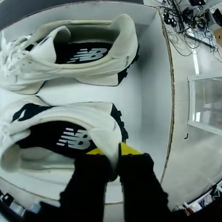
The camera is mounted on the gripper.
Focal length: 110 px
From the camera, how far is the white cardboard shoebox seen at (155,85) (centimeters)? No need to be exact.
Seen from the camera, the white cardboard shoebox seen at (155,85) lies at a depth of 15 centimeters.
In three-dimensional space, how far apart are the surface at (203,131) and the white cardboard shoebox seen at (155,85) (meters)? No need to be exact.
Straight-line distance, the surface at (203,131) to the white cardboard shoebox seen at (155,85): 1.68 meters.
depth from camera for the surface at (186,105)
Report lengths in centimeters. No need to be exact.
The surface at (186,105) lies at roughly 109 centimeters from the camera.
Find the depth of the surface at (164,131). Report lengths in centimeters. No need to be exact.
From the lens, the surface at (164,131) is about 13 centimeters away.
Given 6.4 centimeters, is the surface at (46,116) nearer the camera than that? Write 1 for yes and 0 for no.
0
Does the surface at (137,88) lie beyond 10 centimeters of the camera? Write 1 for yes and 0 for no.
1
